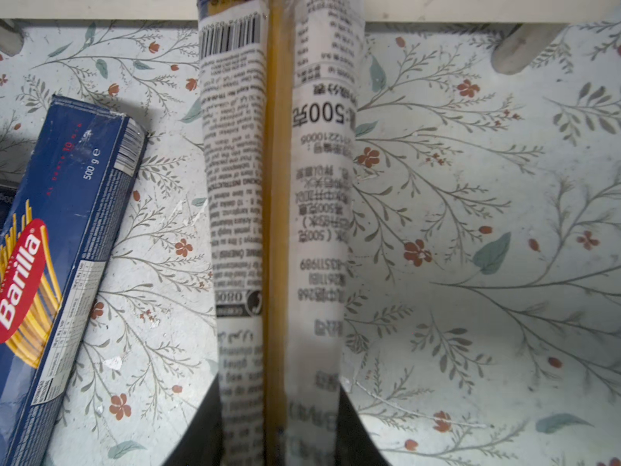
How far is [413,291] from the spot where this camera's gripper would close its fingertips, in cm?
13.4

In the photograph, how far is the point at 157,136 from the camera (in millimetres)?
213

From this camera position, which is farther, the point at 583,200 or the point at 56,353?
the point at 583,200

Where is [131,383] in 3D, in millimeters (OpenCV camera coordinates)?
(-138, 109, 187)

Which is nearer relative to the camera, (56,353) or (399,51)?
(56,353)

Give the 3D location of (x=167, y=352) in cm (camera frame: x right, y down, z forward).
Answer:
(-11.1, 8.6, 19.0)

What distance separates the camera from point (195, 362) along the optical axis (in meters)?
0.19

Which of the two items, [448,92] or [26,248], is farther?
[448,92]

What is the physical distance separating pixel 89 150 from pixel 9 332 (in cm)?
13.1

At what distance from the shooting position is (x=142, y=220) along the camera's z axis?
0.20m

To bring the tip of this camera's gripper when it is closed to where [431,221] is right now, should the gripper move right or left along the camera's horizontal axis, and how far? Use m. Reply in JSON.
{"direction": "right", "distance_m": 0.100}

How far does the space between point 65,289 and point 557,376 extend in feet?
1.10

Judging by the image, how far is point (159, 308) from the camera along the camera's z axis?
19.4 cm

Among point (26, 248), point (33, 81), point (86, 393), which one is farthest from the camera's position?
point (33, 81)

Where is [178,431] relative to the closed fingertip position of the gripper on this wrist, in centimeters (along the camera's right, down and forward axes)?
(-8.4, 8.8, 8.8)

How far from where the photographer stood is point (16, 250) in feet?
0.53

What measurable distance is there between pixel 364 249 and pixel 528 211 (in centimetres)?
11.6

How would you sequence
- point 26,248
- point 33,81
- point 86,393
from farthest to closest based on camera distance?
point 33,81 > point 86,393 > point 26,248

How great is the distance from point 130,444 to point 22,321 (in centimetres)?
11.3

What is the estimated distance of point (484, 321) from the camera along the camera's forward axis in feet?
0.64

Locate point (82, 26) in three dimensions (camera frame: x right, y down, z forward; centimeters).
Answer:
(-22.8, -19.3, 22.8)

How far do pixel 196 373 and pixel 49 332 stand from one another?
106 millimetres

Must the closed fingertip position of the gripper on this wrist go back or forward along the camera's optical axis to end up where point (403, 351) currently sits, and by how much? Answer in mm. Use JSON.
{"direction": "forward", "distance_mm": 99}

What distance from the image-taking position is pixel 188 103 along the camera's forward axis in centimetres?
21.7

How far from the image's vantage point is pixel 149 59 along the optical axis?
0.731 ft

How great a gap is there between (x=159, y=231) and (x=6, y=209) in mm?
113

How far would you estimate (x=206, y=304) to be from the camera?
19.4 centimetres
